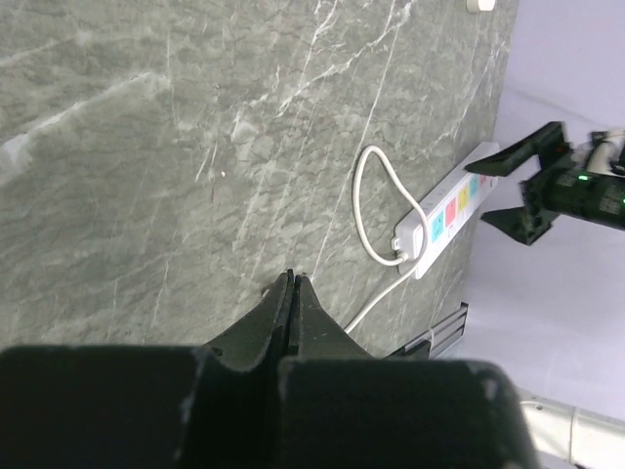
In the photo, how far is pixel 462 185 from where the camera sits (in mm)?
545

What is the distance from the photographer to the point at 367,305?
0.46 m

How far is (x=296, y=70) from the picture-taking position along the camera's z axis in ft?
0.99

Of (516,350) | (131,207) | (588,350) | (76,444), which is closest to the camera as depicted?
(76,444)

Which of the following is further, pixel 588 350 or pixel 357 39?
pixel 588 350

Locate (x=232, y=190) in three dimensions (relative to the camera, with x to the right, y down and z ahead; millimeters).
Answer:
(-58, -35, 282)

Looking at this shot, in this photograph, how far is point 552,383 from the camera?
707 millimetres

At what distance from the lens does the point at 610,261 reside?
0.62 meters

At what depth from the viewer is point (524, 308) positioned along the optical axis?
72.1cm

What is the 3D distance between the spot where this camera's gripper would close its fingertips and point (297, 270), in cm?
20.9

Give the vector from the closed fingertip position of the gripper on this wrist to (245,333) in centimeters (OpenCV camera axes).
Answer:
(-0.9, 0.4, -6.2)

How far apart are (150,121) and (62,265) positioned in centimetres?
9.6

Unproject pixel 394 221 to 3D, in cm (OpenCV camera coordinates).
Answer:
(10.4, -2.0, 48.0)

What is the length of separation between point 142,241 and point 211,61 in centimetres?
12.5

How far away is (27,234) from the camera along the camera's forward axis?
0.19 meters

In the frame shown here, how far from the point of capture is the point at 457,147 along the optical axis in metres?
0.58

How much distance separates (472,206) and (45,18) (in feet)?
1.85

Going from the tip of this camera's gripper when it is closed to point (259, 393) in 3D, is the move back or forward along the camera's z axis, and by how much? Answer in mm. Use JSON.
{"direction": "back", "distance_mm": 100}

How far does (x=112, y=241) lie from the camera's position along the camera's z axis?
0.23 metres

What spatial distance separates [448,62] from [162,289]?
0.45m

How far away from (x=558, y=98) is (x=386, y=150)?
0.42m

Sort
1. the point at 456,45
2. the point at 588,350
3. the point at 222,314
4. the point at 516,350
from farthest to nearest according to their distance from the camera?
the point at 516,350 → the point at 588,350 → the point at 456,45 → the point at 222,314

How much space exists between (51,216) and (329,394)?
8.58 inches

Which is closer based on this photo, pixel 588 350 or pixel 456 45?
pixel 456 45

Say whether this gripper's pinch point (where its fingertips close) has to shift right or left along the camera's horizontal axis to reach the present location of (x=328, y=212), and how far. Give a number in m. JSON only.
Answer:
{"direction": "right", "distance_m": 0.023}

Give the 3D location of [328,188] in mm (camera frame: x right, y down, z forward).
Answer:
(17, -47, 366)

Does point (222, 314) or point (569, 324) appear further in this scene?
point (569, 324)
